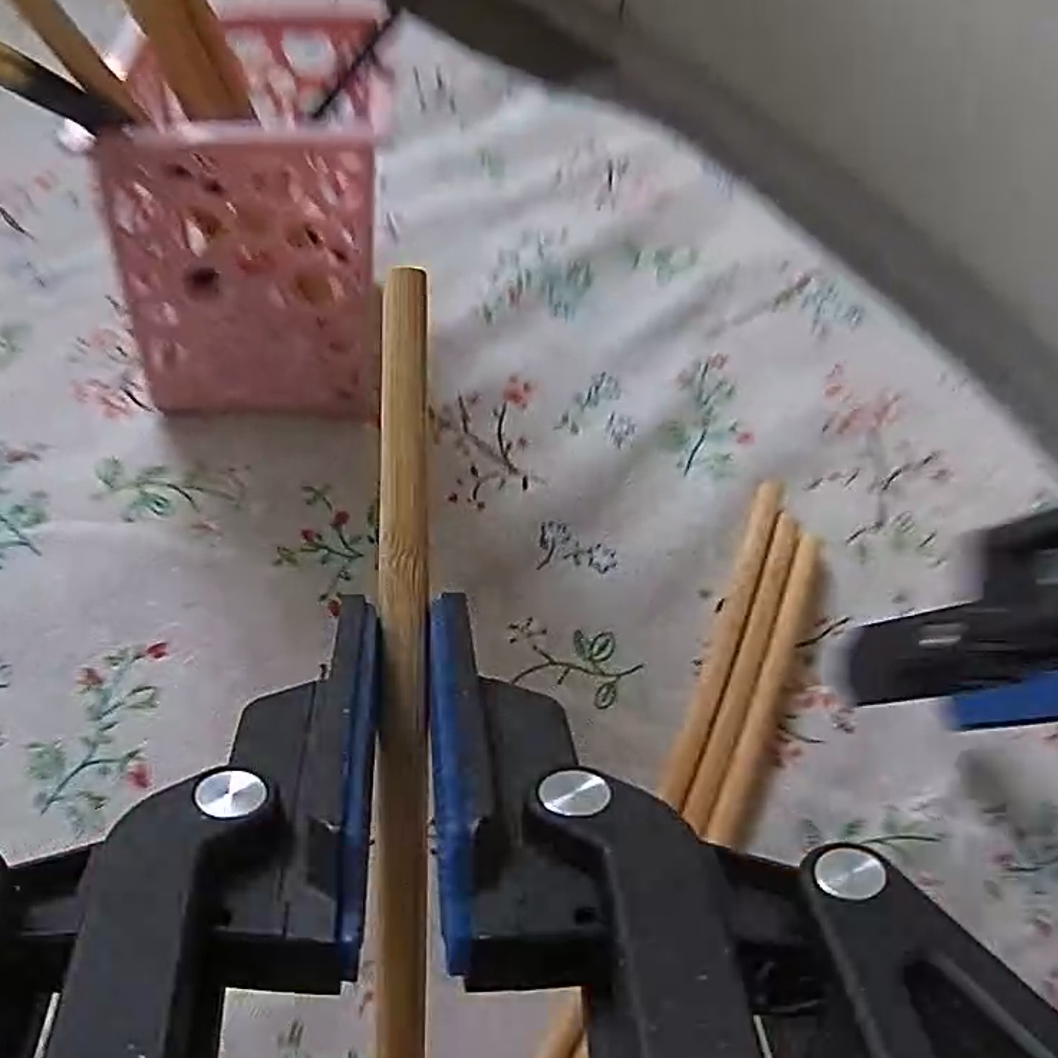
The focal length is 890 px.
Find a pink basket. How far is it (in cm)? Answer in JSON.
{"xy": [237, 228], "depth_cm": 20.9}
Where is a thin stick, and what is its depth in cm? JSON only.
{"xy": [396, 889], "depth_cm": 10.7}
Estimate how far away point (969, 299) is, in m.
0.714
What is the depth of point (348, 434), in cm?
26.0
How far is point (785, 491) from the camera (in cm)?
25.3
